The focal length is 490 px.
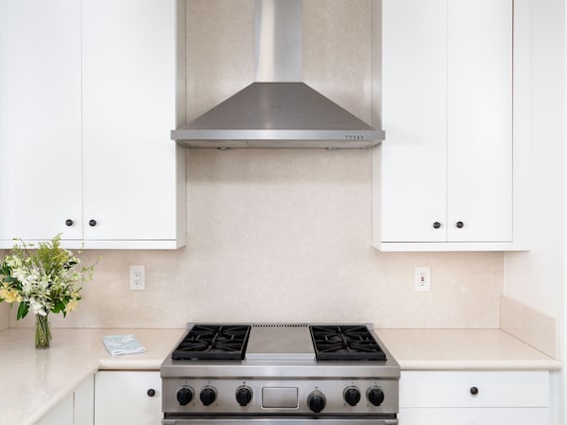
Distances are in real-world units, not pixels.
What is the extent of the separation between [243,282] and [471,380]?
1.13m

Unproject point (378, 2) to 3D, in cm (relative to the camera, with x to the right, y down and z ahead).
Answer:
(45, -99, 233)

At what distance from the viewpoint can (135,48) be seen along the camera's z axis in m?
2.18

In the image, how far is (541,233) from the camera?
211 cm

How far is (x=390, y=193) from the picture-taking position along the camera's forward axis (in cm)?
222

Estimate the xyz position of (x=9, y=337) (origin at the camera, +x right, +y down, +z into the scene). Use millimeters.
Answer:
(-1297, 594, 2324)

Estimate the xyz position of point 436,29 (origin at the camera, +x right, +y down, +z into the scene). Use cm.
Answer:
(68, -82, 220)

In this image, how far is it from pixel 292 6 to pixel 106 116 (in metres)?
0.98

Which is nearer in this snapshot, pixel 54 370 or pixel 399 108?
pixel 54 370

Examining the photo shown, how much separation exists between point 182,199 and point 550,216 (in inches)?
64.7

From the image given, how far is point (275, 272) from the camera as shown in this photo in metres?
2.51

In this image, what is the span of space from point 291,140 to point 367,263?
0.81 metres

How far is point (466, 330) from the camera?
8.13ft

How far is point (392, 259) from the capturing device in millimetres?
2517

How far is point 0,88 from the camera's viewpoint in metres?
2.18

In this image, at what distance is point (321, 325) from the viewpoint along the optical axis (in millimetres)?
2449

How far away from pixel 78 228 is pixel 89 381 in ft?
2.18

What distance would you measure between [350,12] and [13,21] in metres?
1.57

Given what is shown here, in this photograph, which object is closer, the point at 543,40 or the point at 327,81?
the point at 543,40

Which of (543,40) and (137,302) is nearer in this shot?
(543,40)

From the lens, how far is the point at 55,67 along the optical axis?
2176 mm
